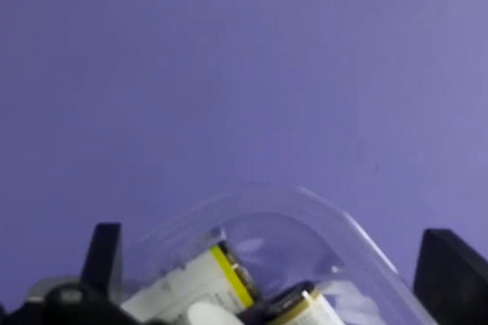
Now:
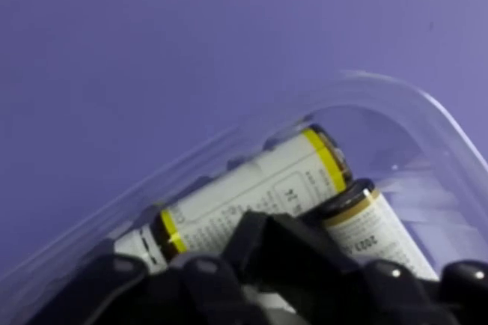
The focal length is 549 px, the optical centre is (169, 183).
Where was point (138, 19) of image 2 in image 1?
[103, 145]
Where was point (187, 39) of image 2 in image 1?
[147, 164]
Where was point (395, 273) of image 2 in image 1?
on the gripper
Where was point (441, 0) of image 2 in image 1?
[382, 137]
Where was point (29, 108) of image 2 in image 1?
out of view
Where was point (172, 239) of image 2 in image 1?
out of view
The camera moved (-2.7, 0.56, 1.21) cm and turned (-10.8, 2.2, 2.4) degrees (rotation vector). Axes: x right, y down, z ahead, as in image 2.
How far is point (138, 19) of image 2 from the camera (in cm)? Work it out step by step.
Same point in image 1: (103, 145)
Lens distortion: small
Corrected for the turn = (103, 145) rotated by (10.8, -2.2, -2.4) degrees = (75, 41)
Shift in x = 75 - 138 = -63 px
Pixels from centre = 75 - 169 = -94 px
Depth = (focal length * move right - pixels from centre * move ahead) / shift = (549 * (-2.7) - (-94) * 1.21) / (-63) = (-1482.3 - (-113.74)) / (-63) = -1368.56 / (-63) = 21.7 cm
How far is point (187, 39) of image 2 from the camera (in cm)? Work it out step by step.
Same point in image 1: (147, 164)
Lens distortion: small
Corrected for the turn = (147, 164) rotated by (10.8, -2.2, -2.4) degrees = (122, 60)
Shift in x = 122 - 187 = -65 px
Pixels from centre = 122 - 169 = -47 px
Depth = (focal length * move right - pixels from centre * move ahead) / shift = (549 * (-2.7) - (-47) * 1.21) / (-65) = (-1482.3 - (-56.87)) / (-65) = -1425.43 / (-65) = 21.9 cm
